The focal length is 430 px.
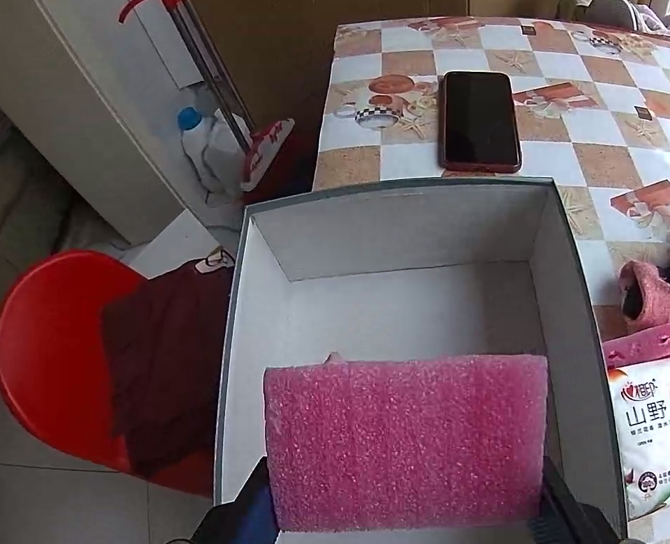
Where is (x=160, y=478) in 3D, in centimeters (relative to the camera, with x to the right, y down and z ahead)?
(-28.5, 30.1, 57.1)

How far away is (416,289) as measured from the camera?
1.086ft

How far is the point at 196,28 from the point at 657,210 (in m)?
0.792

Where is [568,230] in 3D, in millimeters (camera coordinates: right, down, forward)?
(133, -29, 223)

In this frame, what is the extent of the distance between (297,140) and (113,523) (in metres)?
1.067

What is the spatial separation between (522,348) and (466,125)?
0.784ft

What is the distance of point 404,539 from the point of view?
23.7cm

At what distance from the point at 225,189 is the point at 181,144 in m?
0.189

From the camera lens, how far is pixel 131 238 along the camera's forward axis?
1.220 m

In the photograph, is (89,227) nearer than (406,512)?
No

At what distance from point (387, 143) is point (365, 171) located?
44 mm

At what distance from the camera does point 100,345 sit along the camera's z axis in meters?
0.616

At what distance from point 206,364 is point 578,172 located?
1.799 ft

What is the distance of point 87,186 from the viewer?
100.3 centimetres

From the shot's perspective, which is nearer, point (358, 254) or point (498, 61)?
point (358, 254)

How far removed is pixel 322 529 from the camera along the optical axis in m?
0.092

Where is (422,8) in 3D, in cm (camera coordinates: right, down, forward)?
(14.1, -52.0, 70.8)

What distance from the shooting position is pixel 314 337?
1.084 ft

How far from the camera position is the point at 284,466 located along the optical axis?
0.310 ft

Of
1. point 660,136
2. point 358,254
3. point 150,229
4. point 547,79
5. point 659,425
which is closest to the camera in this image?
point 659,425

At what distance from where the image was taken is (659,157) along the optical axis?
35.6 cm

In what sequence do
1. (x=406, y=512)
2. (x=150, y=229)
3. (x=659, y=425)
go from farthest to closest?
(x=150, y=229) > (x=659, y=425) > (x=406, y=512)
